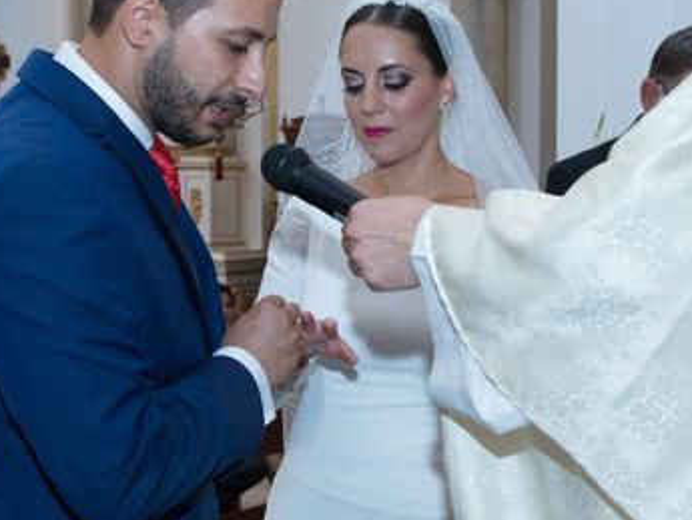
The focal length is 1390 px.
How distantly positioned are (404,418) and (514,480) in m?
1.02

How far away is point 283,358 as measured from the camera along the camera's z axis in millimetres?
2033

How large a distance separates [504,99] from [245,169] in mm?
2308

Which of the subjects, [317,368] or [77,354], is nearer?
[77,354]

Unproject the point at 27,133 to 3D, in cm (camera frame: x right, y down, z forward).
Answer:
(-40, -16, 177)

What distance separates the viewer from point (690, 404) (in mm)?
1419

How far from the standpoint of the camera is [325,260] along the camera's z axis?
2.86 meters

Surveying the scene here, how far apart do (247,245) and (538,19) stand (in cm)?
291

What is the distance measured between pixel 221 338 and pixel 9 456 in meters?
0.40

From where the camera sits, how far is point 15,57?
508 inches

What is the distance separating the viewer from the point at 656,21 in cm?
374

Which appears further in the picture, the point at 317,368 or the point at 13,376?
the point at 317,368

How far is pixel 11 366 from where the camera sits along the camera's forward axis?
5.53 ft

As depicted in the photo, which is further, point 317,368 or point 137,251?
point 317,368

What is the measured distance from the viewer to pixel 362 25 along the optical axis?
297 cm

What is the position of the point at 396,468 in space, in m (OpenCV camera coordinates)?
(0.10, 0.40, 2.66)

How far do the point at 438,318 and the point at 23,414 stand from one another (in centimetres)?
52

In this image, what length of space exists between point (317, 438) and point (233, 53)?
39.9 inches

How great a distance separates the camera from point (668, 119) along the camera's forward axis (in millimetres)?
1433

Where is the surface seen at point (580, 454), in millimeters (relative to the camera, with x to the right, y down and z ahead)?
(249, 207, 1465)

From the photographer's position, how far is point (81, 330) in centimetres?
168

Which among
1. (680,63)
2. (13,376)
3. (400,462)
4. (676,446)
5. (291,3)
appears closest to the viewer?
(676,446)

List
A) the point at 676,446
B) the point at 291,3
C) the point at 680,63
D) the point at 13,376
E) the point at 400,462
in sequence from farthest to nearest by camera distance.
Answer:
the point at 291,3 → the point at 680,63 → the point at 400,462 → the point at 13,376 → the point at 676,446
